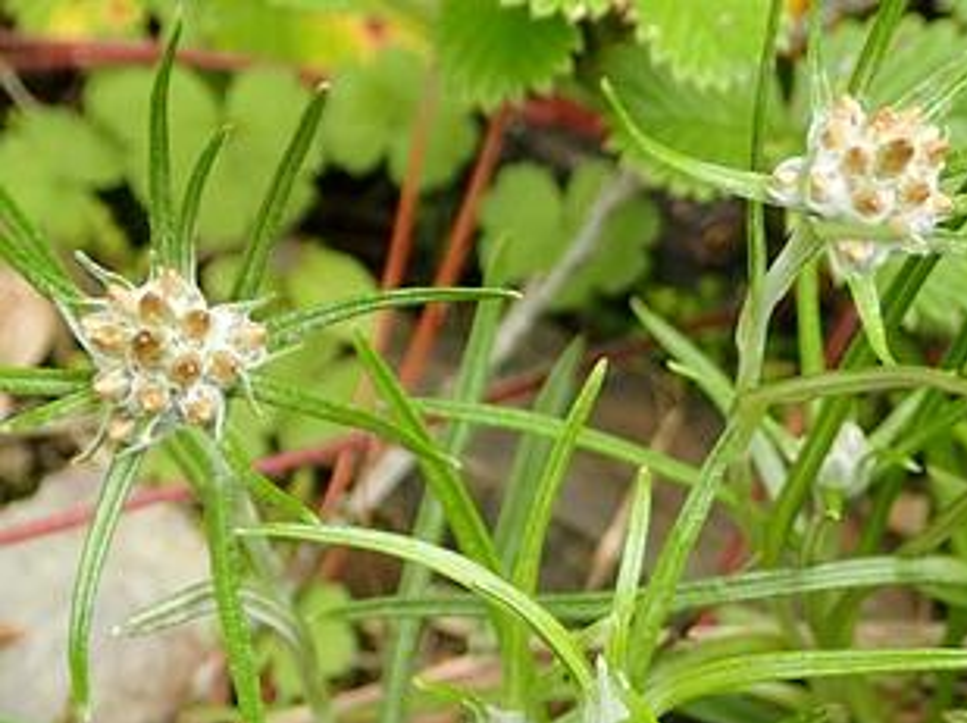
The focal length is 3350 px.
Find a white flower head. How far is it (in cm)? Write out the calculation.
Pixel: (164, 355)
Edge pixels: (86, 348), (261, 361)
Span in the image = sqrt((261 - 86)^2 + (361 - 348)^2) = 175 px
Physical span ≈ 1.3 cm
Depth = focal length * physical span / span in the image = 3350 * 1.3 / 175 = 24.9 cm
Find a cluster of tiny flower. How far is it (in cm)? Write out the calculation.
Pixel: (868, 179)
Edge pixels: (780, 164), (949, 201)
Span in the image = sqrt((949 - 780)^2 + (201 - 164)^2) = 173 px
Physical span ≈ 1.2 cm
Depth = focal length * physical span / span in the image = 3350 * 1.2 / 173 = 23.2 cm
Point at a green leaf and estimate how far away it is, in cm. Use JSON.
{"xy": [730, 589], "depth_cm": 28.2}
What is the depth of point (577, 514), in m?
0.368
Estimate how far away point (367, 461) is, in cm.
35.7
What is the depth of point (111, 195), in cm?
39.3
